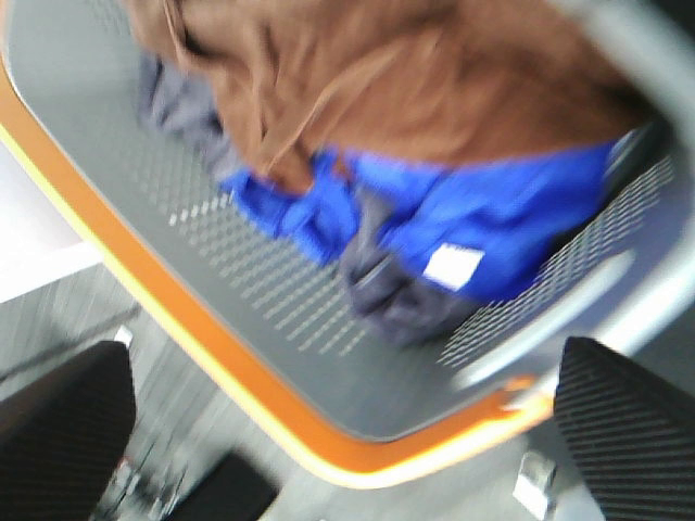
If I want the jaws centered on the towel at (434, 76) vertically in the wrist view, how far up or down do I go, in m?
up 0.049 m
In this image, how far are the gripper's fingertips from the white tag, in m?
0.238 m
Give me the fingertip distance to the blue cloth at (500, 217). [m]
0.229 m
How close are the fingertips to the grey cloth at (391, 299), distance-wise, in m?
0.272 m
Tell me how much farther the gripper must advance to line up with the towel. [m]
0.221 m
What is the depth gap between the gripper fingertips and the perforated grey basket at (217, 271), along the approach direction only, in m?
0.226 m
